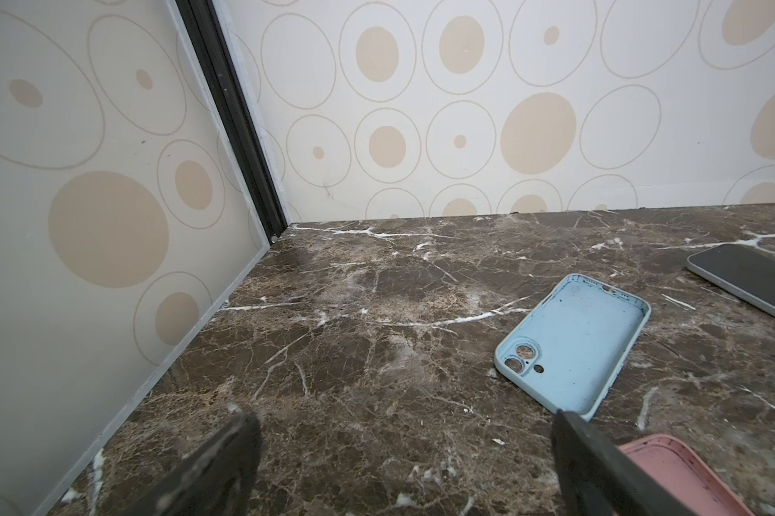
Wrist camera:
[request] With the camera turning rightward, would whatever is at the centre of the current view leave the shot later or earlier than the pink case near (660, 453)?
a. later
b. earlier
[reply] b
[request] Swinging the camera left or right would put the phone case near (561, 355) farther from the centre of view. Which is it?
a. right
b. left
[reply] b
